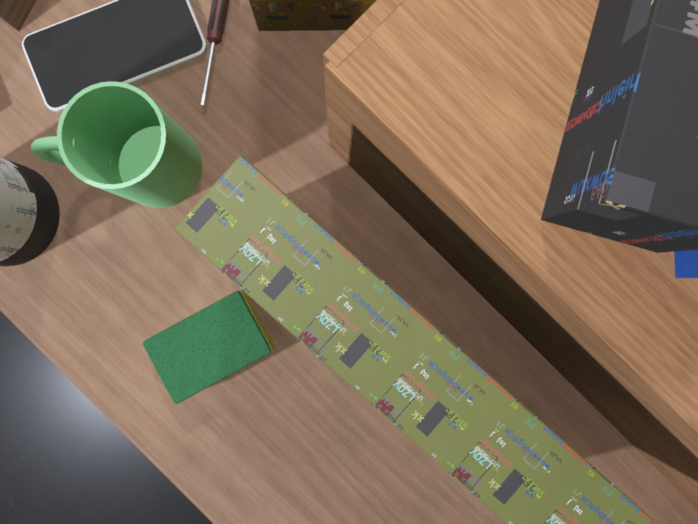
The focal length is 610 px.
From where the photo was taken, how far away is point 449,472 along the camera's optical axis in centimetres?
32.9

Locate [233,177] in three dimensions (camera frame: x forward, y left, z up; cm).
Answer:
(33.1, 6.3, 4.6)

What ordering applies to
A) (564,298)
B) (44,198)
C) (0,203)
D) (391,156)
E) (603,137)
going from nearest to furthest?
1. (603,137)
2. (564,298)
3. (391,156)
4. (0,203)
5. (44,198)

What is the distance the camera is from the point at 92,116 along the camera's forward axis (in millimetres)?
442

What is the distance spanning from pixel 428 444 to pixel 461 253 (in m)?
0.161

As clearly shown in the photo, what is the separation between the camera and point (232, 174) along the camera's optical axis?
33.1 cm

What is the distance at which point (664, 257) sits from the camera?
32.8 centimetres

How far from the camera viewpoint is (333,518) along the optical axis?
51.6 cm

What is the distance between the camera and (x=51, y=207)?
19.80 inches

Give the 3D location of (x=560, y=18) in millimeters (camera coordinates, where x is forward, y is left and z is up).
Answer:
(330, -115, 132)

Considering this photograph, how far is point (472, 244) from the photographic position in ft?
1.283

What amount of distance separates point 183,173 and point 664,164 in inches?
13.46

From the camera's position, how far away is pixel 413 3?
32.9 cm

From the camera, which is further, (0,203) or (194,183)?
(194,183)

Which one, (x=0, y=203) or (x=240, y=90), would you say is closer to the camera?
(x=0, y=203)

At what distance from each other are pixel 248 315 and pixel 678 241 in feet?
1.021

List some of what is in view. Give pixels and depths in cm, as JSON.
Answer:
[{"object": "mug", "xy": [124, 146], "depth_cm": 51.7}, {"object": "phone", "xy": [112, 46], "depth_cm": 51.5}, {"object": "box", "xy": [396, 357], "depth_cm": 33.0}, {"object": "sponge", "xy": [208, 346], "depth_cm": 48.1}]

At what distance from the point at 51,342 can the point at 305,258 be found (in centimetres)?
30.3
